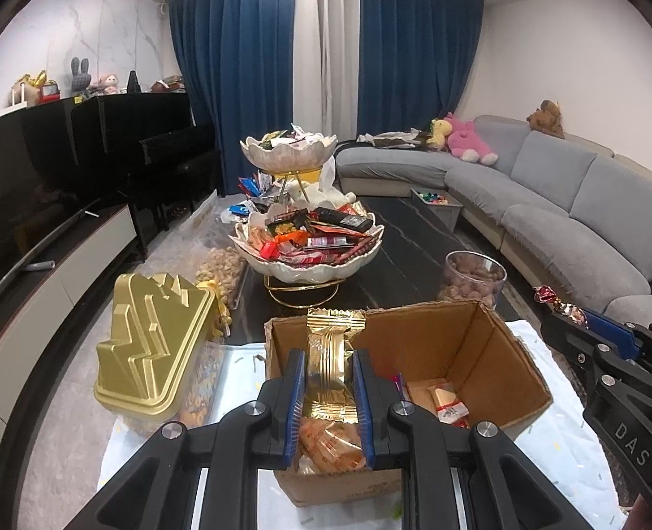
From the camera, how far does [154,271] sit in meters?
1.37

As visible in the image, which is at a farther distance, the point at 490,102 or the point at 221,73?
the point at 490,102

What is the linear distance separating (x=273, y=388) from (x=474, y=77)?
316.9cm

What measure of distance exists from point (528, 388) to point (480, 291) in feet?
0.53

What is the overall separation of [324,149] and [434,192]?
5.042 ft

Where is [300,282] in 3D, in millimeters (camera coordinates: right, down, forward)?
(-41, 27, 438)

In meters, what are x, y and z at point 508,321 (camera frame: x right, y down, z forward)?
(0.359, 0.104, 0.446)

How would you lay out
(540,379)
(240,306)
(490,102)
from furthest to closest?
(490,102)
(240,306)
(540,379)

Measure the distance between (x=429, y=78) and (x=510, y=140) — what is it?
964mm

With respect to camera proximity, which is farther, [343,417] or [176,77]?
[176,77]

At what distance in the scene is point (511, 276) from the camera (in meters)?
1.23

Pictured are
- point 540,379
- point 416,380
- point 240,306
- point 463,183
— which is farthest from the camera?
point 463,183

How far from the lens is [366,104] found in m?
2.22

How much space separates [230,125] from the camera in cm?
214.3

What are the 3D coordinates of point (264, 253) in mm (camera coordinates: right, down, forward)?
(-102, -20, 450)

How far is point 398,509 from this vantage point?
199mm

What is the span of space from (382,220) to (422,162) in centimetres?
117.8

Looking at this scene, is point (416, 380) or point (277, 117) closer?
point (416, 380)

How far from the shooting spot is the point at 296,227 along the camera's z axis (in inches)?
21.61

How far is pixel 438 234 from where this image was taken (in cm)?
76.1

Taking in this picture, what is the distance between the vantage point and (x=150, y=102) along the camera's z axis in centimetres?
149.9

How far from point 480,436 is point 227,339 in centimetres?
42.6

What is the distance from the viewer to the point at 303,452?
24.4cm
